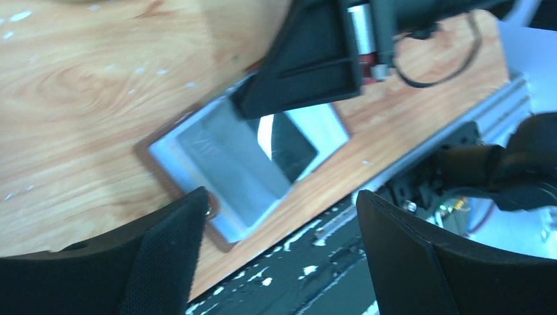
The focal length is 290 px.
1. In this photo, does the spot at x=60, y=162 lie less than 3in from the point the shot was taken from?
no
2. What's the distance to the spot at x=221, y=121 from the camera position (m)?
0.209m
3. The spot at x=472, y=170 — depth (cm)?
30.9cm
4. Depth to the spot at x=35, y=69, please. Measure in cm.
17.4cm
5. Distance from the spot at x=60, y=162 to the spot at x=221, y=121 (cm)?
10.2cm
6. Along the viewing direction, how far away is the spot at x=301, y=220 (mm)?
264mm
